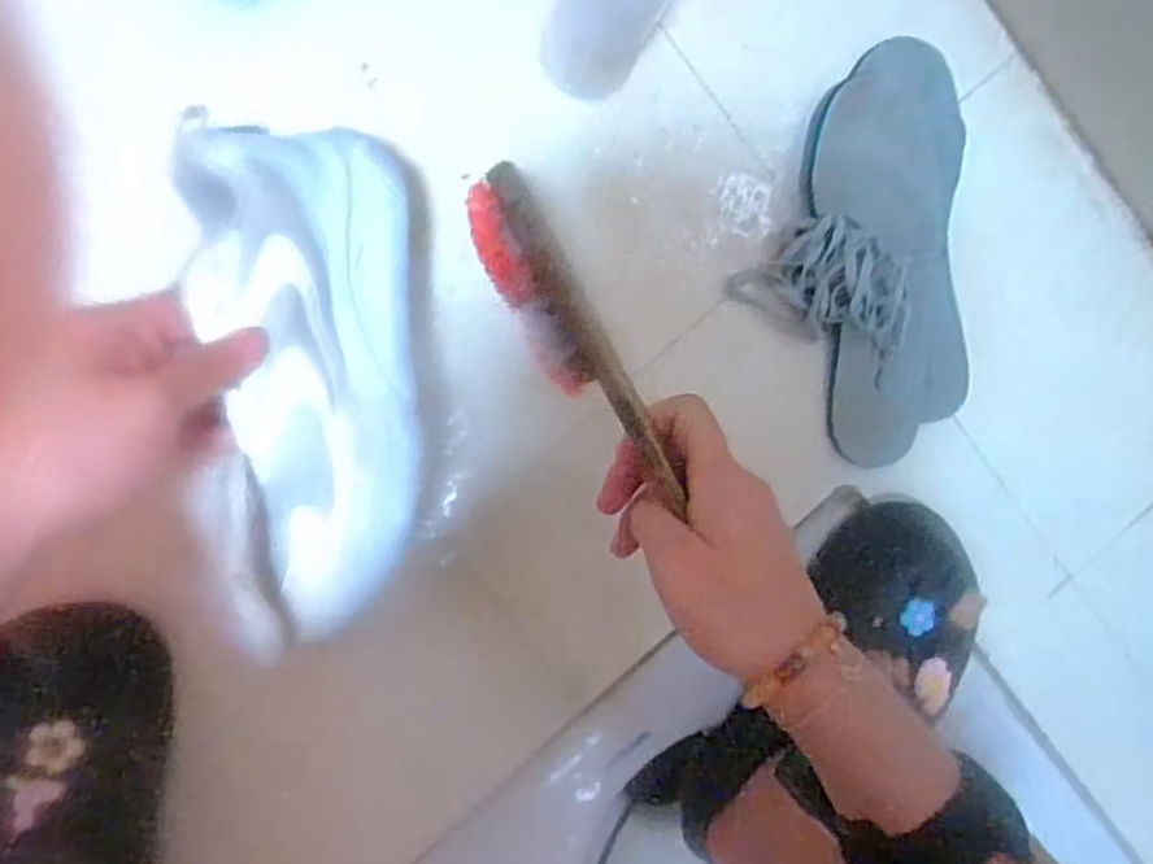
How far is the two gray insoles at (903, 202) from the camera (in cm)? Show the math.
Edge pixels: (882, 40), (887, 464)
Physical size ≈ 25.3 cm
Apparent size = √((887 - 882)² + (464 - 40)²) = 424 px
Focal length ≈ 780 px
Distance from the camera = focal length × physical size / apparent size = 780 × 25.3 / 424 = 46.5 cm
